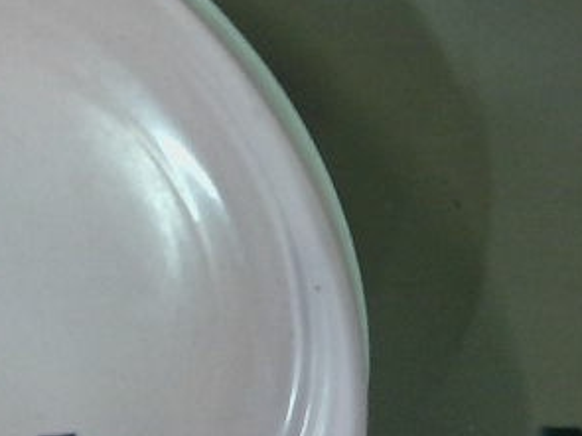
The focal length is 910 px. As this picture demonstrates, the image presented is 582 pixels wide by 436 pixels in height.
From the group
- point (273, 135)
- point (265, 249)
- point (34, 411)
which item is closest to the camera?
point (273, 135)

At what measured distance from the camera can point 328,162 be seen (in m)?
0.197

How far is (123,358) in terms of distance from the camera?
0.744ft

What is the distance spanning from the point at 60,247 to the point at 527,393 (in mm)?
112

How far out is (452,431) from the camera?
8.50 inches

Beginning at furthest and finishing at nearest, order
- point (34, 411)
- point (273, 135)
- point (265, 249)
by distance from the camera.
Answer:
point (34, 411), point (265, 249), point (273, 135)

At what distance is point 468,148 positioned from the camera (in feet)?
0.617

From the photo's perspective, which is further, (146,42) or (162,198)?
(162,198)

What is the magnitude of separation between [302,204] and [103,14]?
56mm

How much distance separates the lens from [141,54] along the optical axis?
186 mm

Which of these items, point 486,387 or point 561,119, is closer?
point 561,119

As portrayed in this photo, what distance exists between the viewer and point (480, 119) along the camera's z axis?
0.606ft

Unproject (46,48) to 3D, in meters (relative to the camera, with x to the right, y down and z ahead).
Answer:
(-0.054, -0.037, 0.195)

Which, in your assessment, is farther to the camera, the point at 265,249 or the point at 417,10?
the point at 265,249

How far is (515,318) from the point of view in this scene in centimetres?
20.0

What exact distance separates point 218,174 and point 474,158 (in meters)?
0.054

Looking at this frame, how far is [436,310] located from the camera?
205mm

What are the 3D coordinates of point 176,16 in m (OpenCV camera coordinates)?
(-0.021, -0.037, 0.163)

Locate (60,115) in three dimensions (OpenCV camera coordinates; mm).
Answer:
(-52, -23, 204)

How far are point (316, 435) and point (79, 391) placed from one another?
67 millimetres

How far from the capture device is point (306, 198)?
0.180 m

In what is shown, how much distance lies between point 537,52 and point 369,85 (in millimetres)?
33

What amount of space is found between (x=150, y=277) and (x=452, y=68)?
8.5 centimetres
